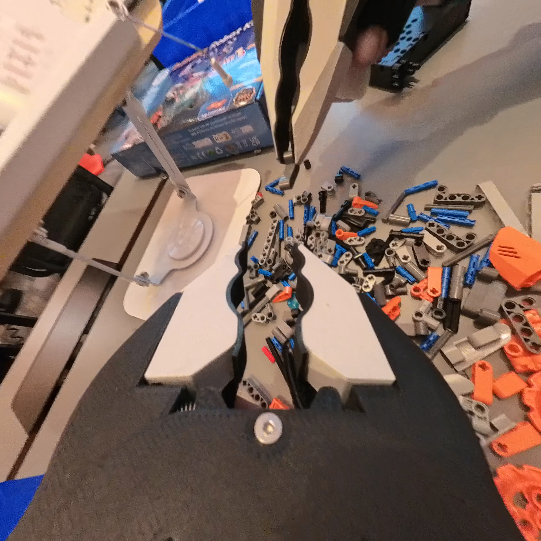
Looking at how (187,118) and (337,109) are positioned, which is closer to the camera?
(337,109)

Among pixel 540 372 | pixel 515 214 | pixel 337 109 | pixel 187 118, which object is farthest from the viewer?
pixel 187 118

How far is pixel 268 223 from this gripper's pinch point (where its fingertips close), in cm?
11.7

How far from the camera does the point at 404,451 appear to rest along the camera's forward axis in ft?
0.150

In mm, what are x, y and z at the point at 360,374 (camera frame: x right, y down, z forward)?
(25, 29, 64)

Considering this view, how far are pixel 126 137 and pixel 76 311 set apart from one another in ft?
1.020

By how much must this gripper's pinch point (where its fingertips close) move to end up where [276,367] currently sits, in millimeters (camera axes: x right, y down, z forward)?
(5, 99, 43)

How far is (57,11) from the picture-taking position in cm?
16.0

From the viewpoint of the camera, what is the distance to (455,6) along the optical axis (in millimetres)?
228

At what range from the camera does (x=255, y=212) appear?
0.269 metres

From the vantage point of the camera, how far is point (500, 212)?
16.1 centimetres

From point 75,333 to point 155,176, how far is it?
29.9 centimetres

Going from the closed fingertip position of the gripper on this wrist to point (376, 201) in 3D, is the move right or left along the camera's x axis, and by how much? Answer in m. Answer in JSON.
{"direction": "right", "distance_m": 0.097}

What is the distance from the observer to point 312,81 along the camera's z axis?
132 millimetres

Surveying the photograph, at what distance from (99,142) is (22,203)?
4110 mm

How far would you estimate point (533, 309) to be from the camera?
136mm

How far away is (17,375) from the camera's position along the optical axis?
0.377m

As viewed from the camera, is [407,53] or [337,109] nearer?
[407,53]

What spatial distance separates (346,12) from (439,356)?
20.3 cm

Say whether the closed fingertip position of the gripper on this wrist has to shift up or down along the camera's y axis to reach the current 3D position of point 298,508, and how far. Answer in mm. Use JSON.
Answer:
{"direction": "down", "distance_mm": 56}

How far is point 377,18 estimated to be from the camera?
0.123 m

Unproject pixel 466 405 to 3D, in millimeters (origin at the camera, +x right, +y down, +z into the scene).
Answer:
(114, 79, 132)

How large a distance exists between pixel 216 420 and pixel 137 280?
0.262 meters

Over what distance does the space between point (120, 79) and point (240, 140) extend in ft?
0.516

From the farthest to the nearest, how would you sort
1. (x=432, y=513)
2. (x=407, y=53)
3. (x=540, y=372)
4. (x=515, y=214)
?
1. (x=407, y=53)
2. (x=515, y=214)
3. (x=540, y=372)
4. (x=432, y=513)

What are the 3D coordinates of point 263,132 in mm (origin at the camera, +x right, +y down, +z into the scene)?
(-9, -178, 292)

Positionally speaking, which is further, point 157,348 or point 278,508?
point 157,348
